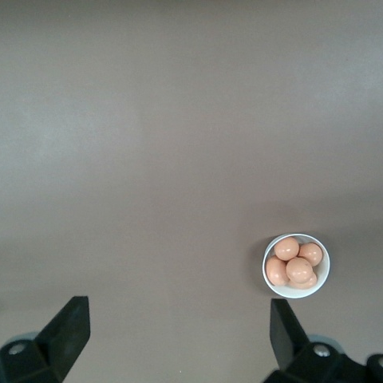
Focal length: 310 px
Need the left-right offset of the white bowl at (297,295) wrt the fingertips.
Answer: Right: 7.1 in.
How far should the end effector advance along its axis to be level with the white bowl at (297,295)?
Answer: Approximately 14.3 in.
